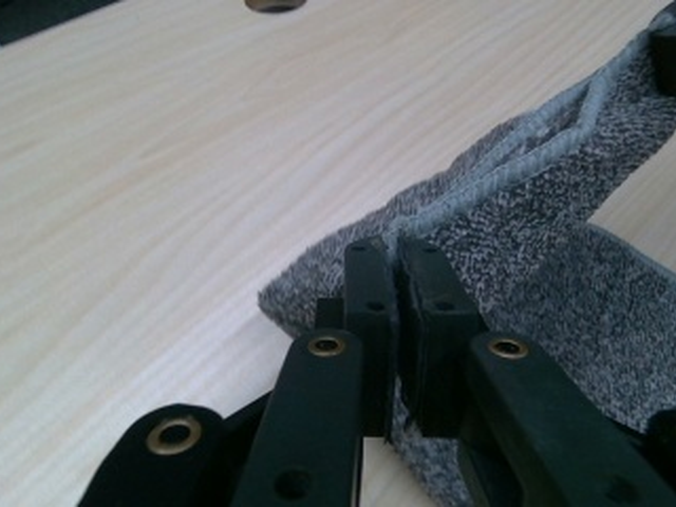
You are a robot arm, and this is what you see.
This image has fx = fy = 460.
[request] Let me know the depth of pixel column 670, row 288. (Unit: centimeters) Return JSON.
[reply] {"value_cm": 20.3}
[request] What's the as-the-crow-flies distance from pixel column 256, row 246 to pixel column 47, row 438? (Unit: centimeters) Return JSON.
[reply] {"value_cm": 11.3}
[request] Give me the depth of pixel column 596, row 41. (Unit: centimeters) Return JSON.
[reply] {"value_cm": 32.3}
[request] Measure pixel column 121, row 142 to pixel column 670, row 288, straight line. (Unit: centimeters) Return JSON.
[reply] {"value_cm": 29.6}
